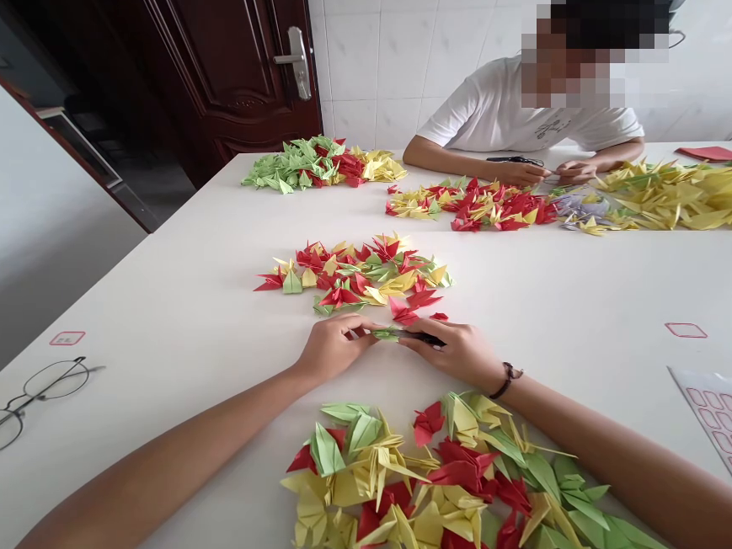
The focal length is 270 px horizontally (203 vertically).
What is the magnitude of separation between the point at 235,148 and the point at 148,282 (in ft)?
5.594

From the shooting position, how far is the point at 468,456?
0.228 meters

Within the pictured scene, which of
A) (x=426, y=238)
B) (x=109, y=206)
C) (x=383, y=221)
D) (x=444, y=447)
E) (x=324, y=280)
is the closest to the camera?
(x=444, y=447)

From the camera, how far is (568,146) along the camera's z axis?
34.82 inches

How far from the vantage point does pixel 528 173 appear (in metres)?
0.627

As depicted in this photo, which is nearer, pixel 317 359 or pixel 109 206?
pixel 317 359

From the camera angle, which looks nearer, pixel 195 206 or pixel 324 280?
pixel 324 280

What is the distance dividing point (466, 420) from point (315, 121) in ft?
6.223

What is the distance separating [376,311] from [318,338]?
0.110m

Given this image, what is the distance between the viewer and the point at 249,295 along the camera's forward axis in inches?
15.86

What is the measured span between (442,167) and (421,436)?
2.560 ft

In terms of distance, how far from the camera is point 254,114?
1422mm

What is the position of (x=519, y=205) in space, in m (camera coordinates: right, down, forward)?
(0.306, -0.185, 0.550)

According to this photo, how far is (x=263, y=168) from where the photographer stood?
765mm

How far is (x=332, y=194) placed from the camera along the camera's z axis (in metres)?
0.678

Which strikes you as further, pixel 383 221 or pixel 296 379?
pixel 383 221

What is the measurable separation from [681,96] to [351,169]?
7.868 ft

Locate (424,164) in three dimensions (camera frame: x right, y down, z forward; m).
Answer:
(0.166, -0.421, 0.761)

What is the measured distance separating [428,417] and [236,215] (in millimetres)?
614

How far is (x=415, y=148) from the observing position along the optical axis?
773 mm

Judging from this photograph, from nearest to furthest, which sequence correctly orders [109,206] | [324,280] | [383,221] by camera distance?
[324,280] → [383,221] → [109,206]

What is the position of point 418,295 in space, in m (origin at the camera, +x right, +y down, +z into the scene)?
(0.074, 0.039, 0.389)

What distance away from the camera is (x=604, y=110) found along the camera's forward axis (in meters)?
0.718
